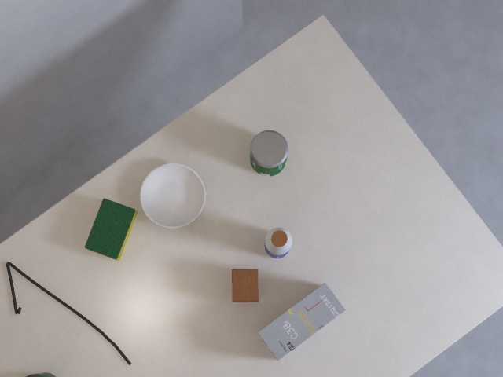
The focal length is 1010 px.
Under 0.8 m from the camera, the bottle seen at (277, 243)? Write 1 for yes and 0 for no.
0
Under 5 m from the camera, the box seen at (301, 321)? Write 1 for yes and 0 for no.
1
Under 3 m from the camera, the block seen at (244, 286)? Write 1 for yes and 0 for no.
1
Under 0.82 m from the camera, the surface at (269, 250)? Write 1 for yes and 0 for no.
0
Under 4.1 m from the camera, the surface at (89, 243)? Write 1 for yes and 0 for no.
1
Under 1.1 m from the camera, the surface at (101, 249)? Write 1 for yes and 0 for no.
0
